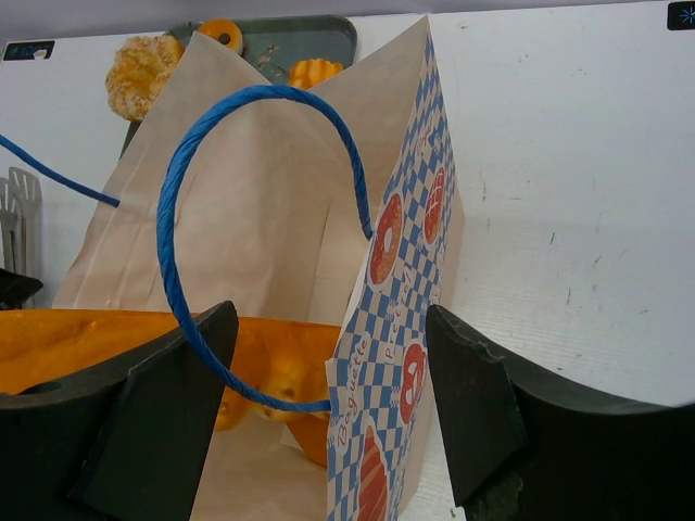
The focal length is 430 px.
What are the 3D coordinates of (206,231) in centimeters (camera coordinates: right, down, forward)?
(-8.9, -2.2, 26.9)

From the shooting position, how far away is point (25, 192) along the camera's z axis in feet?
2.09

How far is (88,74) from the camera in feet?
2.16

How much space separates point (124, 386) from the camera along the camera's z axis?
0.08 meters

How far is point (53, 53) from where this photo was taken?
0.69 m

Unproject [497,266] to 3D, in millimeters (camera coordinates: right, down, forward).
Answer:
(151, 0, 428)

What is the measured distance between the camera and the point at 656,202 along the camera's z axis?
15.80 inches

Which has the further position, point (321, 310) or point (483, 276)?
point (321, 310)

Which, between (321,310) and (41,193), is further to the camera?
(41,193)

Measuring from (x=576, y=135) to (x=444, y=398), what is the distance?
41.5cm

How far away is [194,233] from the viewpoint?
26.5 centimetres

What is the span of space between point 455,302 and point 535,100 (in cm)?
23.7

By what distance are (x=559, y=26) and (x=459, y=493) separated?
52.9 centimetres

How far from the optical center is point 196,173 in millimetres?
264

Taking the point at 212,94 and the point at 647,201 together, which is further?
the point at 647,201

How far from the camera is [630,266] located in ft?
1.30

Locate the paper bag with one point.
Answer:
(273, 217)

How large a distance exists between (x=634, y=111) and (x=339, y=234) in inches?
12.92
